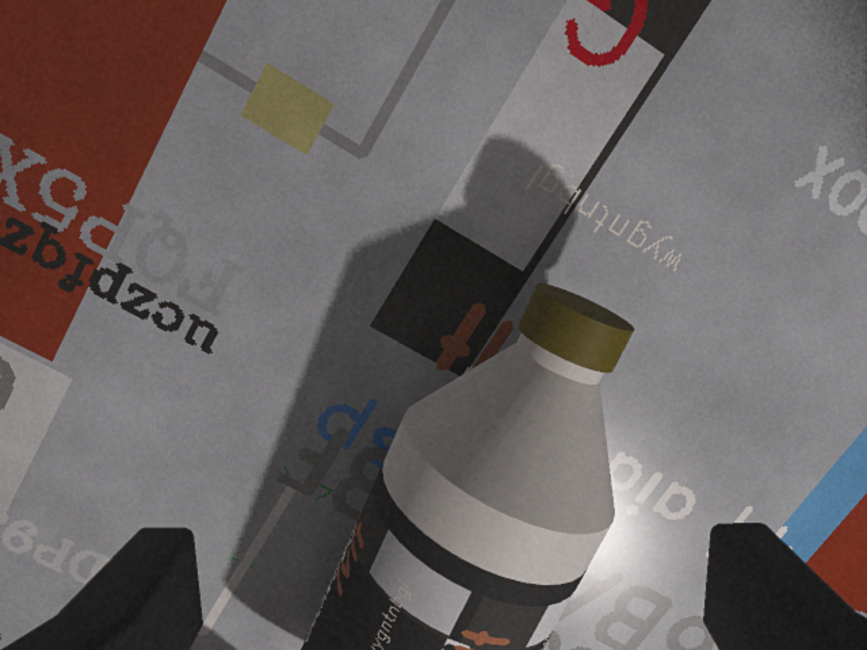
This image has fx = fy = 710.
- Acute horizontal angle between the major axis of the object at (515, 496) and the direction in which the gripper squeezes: 66 deg
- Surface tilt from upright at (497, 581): 89 deg
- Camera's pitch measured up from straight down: 17 deg
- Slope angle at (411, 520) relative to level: 47 deg
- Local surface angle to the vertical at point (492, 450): 47 deg
